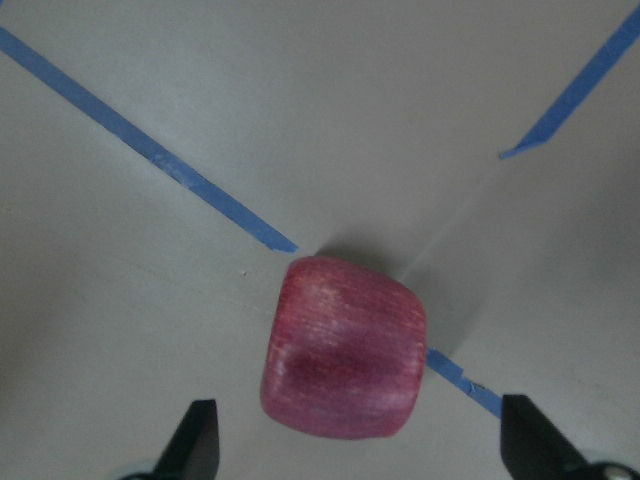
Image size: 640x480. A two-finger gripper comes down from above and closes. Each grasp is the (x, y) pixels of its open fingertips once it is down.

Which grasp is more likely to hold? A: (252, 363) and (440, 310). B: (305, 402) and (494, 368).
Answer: A

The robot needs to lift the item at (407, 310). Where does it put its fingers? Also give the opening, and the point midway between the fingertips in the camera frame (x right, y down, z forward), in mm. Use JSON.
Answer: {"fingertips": [[251, 321], [443, 356]], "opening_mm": 87, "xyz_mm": [11, 44, 206]}

